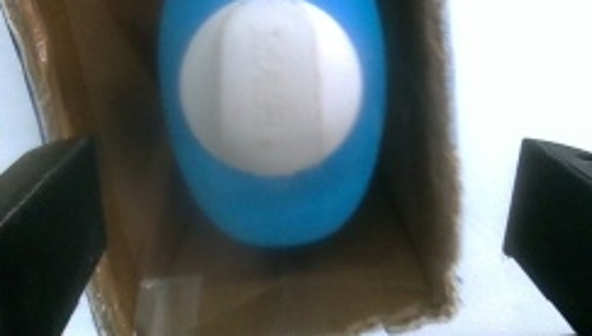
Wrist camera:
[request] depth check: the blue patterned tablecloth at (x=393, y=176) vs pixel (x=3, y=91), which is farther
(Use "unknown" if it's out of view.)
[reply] unknown
[request] How far from pixel (x=352, y=327) is pixel (x=135, y=266) (metres)?
[reply] 0.069 m
[request] Could you estimate how far pixel (x=132, y=132) is from the camera (metres)?
[reply] 0.181 m
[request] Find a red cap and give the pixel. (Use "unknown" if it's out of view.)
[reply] unknown
[request] Give a pixel on the box, and its distance along the optical axis in metres. (Use "unknown" if it's out of view.)
[reply] (x=66, y=40), 0.139 m
